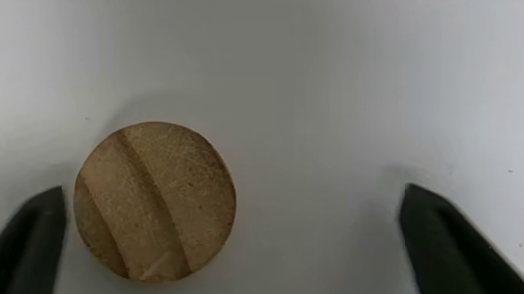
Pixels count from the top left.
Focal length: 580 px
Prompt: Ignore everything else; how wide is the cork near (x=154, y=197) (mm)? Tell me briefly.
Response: The real width of the cork near (x=154, y=197) is roughly 32 mm.

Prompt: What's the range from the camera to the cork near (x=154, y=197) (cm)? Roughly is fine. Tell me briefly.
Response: The cork near (x=154, y=197) sits 12 cm from the camera.

